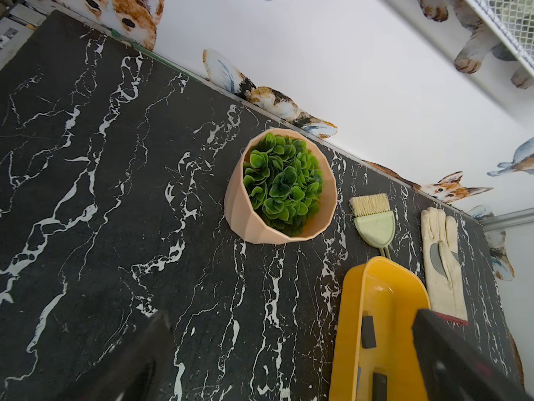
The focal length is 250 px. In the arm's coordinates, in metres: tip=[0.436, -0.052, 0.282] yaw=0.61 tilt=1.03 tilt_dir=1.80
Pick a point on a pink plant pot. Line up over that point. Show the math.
Pink plant pot: pixel (246, 223)
Where the gripper would land: (177, 315)
Error right in the image ≈ 0.046 m
Error up in the image ≈ 0.091 m
Image right, in the arm's axes = (cos(yaw), sin(yaw)) = (cos(0.61), sin(0.61)) = (0.820, 0.573)
Image up, in the arm's axes = (-sin(yaw), cos(yaw)) = (-0.573, 0.820)
Move = error right * image right + error up * image up = 0.046 * (0.820, 0.573) + 0.091 * (-0.573, 0.820) = (-0.014, 0.101) m
Goal = tip + move = (0.436, -0.052) + (-0.014, 0.101) = (0.422, 0.049) m
Distance to move = sqrt((-0.014)^2 + 0.101^2) = 0.102 m
Lined up before the move (within 0.02 m)? 0.102 >= 0.02, so no
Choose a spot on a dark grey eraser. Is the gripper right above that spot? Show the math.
Dark grey eraser: pixel (367, 335)
Where the gripper would land: (177, 315)
Error right in the image ≈ 0.296 m
Error up in the image ≈ -0.031 m
Image right, in the arm's axes = (cos(yaw), sin(yaw)) = (cos(0.61), sin(0.61)) = (0.820, 0.573)
Image up, in the arm's axes = (-sin(yaw), cos(yaw)) = (-0.573, 0.820)
Move = error right * image right + error up * image up = 0.296 * (0.820, 0.573) + (-0.031) * (-0.573, 0.820) = (0.260, 0.144) m
Goal = tip + move = (0.436, -0.052) + (0.260, 0.144) = (0.696, 0.092) m
Distance to move = sqrt(0.260^2 + 0.144^2) = 0.297 m
Lined up (within 0.02 m)? 0.297 >= 0.02, so no
